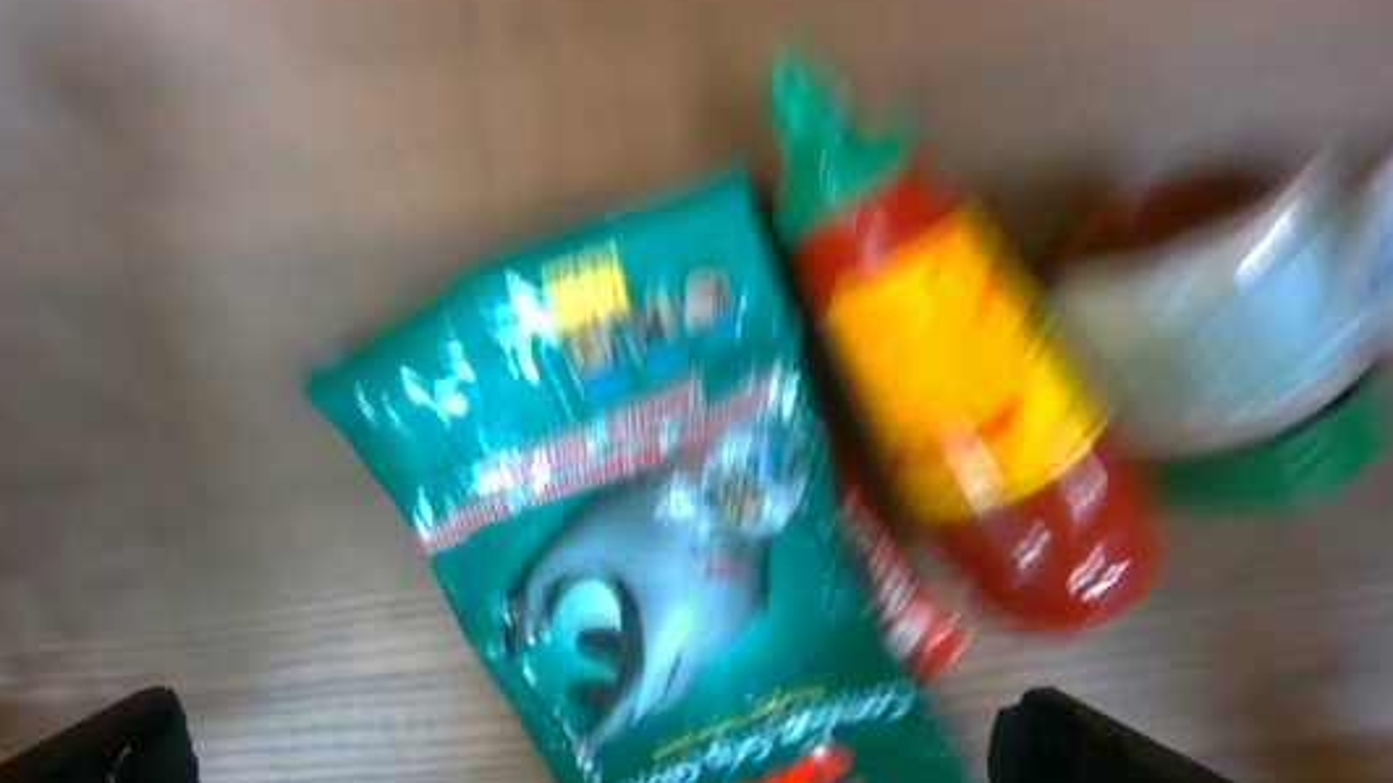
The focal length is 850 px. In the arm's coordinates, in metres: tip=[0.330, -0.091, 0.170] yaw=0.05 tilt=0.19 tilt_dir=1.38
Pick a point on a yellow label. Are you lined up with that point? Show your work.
Yellow label: at (985, 420)
Going straight down, the gripper lands at: (578, 408)
Gap right in the image ~ 0.110 m
Gap up in the image ~ 0.000 m
Image right, in the arm's axes = (cos(yaw), sin(yaw)) = (cos(0.05), sin(0.05)) = (0.999, 0.050)
Image up, in the arm's axes = (-sin(yaw), cos(yaw)) = (-0.050, 0.999)
Move = gap right * image right + gap up * image up = 0.110 * (0.999, 0.050) + 0.000 * (-0.050, 0.999) = (0.110, 0.006) m
Target = tip + move = (0.330, -0.091) + (0.110, 0.006) = (0.440, -0.085) m
Distance to move = sqrt(0.110**2 + 0.006**2) = 0.110 m
Lined up (within 0.02 m)? 0.110 >= 0.02, so no
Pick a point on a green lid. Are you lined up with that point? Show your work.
Green lid: at (841, 158)
Going straight down, the gripper lands at: (578, 408)
Gap right in the image ~ 0.072 m
Gap up in the image ~ 0.069 m
Image right, in the arm's axes = (cos(yaw), sin(yaw)) = (cos(0.05), sin(0.05)) = (0.999, 0.050)
Image up, in the arm's axes = (-sin(yaw), cos(yaw)) = (-0.050, 0.999)
Move = gap right * image right + gap up * image up = 0.072 * (0.999, 0.050) + 0.069 * (-0.050, 0.999) = (0.068, 0.073) m
Target = tip + move = (0.330, -0.091) + (0.068, 0.073) = (0.398, -0.018) m
Distance to move = sqrt(0.068**2 + 0.073**2) = 0.100 m
Lined up (within 0.02 m)? 0.100 >= 0.02, so no
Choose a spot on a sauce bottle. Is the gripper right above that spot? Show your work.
Sauce bottle: at (1019, 485)
Going straight down, the gripper lands at: (578, 408)
Gap right in the image ~ 0.120 m
Gap up in the image ~ -0.017 m
Image right, in the arm's axes = (cos(yaw), sin(yaw)) = (cos(0.05), sin(0.05)) = (0.999, 0.050)
Image up, in the arm's axes = (-sin(yaw), cos(yaw)) = (-0.050, 0.999)
Move = gap right * image right + gap up * image up = 0.120 * (0.999, 0.050) + (-0.017) * (-0.050, 0.999) = (0.121, -0.011) m
Target = tip + move = (0.330, -0.091) + (0.121, -0.011) = (0.451, -0.102) m
Distance to move = sqrt(0.121**2 + (-0.011)**2) = 0.121 m
Lined up (within 0.02 m)? 0.121 >= 0.02, so no
